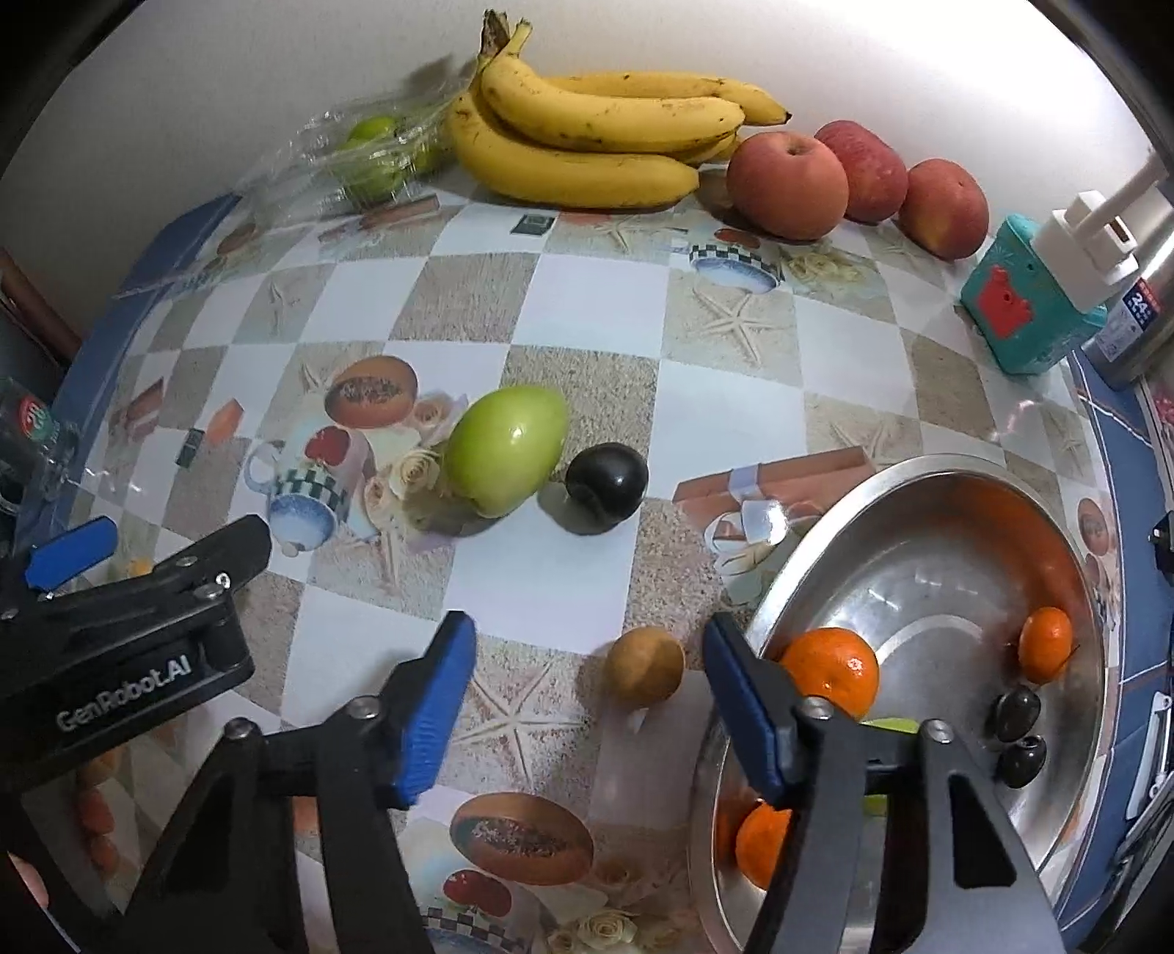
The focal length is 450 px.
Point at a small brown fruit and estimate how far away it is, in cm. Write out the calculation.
Location: (644, 664)
Edges: (606, 683), (684, 649)
Size in the image = sqrt((684 - 606)^2 + (683 - 649)^2) = 85 px
Physical size: about 2.7 cm
Depth = focal length * physical size / size in the image = 450 * 2.7 / 85 = 14.3 cm
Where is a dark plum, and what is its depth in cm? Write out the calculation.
Location: (607, 481)
Edges: (579, 508), (638, 452)
Size in the image = sqrt((638 - 579)^2 + (508 - 452)^2) = 81 px
Physical size: about 2.9 cm
Depth = focal length * physical size / size in the image = 450 * 2.9 / 81 = 16.1 cm
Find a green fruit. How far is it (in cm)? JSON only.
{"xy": [507, 448], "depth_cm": 14.3}
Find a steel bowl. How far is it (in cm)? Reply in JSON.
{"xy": [954, 483], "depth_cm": 13.7}
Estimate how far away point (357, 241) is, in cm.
23.3
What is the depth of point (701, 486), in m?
0.170
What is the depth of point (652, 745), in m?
0.142
